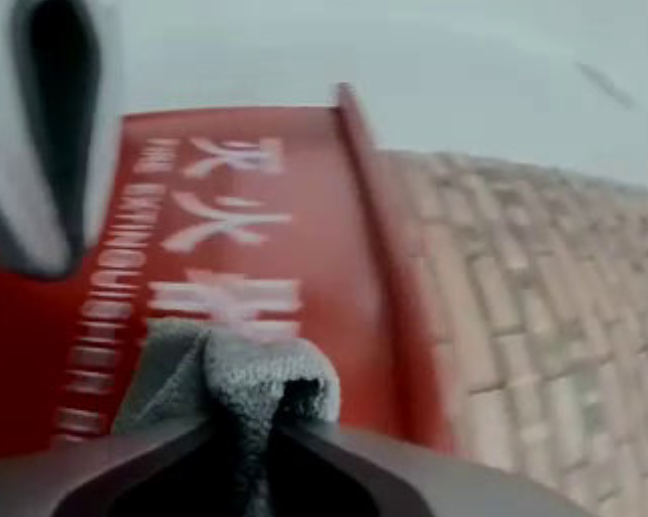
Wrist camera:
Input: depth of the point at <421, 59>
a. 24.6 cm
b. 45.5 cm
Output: b.
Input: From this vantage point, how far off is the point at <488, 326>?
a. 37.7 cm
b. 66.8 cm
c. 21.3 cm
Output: a.
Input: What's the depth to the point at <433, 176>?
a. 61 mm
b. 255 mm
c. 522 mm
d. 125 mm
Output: c.
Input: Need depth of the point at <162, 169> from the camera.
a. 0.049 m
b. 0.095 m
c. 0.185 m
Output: c.
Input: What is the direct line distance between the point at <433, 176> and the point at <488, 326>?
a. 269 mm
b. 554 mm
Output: a.
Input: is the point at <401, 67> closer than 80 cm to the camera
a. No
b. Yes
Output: b.
